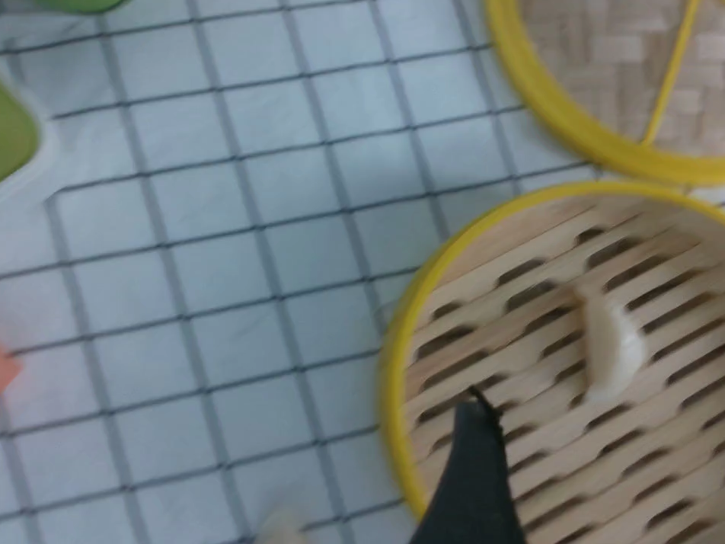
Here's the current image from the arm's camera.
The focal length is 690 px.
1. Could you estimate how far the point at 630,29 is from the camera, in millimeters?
386mm.
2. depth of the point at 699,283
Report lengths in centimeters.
The depth is 36.4cm.
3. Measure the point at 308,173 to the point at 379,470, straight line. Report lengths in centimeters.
I'd say 16.0cm.
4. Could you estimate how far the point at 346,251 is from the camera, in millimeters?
Its depth is about 366mm.
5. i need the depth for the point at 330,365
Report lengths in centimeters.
I'd estimate 35.5cm.
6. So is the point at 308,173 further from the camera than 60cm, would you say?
no
